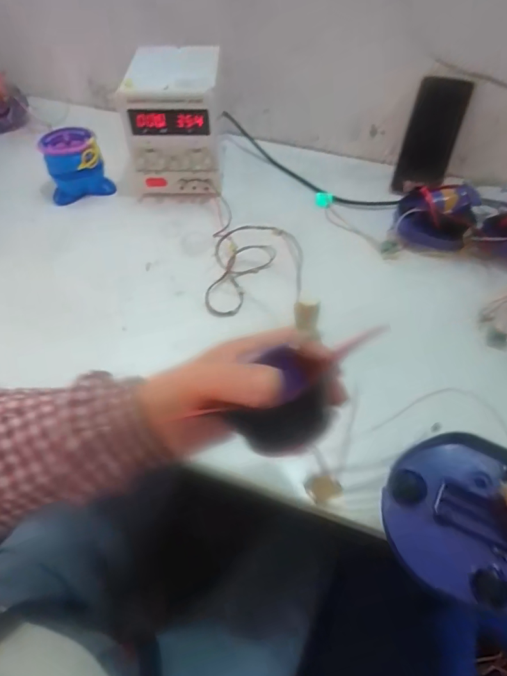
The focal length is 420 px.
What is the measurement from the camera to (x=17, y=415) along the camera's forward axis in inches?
10.92

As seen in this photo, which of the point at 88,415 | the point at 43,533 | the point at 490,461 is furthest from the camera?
the point at 43,533

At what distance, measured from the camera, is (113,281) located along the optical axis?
21.81 inches

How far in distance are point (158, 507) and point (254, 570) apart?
18.2 cm

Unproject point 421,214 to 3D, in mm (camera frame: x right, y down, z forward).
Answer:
(231, -170, 573)

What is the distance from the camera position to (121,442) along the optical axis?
266 millimetres

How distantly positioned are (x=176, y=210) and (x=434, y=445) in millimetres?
500

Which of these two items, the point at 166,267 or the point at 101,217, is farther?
the point at 101,217

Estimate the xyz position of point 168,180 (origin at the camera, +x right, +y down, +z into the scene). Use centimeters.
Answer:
(-12.9, -23.9, 63.6)

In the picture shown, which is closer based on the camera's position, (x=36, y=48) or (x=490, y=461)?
(x=490, y=461)

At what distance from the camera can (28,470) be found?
272 millimetres

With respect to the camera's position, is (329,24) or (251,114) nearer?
(329,24)

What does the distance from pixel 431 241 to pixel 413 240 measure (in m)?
0.023

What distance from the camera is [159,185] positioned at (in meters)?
0.641

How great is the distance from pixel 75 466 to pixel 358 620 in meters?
0.524

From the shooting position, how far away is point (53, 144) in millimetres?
628

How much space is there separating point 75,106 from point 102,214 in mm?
344

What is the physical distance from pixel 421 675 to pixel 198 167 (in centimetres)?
75.0

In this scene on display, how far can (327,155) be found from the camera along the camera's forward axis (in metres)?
0.727

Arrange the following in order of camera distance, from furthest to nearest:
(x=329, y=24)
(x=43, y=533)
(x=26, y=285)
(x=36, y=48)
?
1. (x=36, y=48)
2. (x=329, y=24)
3. (x=26, y=285)
4. (x=43, y=533)

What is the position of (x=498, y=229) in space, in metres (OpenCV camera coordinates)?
(0.321, -0.142, 0.547)

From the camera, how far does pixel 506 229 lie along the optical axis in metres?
0.542

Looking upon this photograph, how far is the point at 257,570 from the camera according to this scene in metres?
0.656
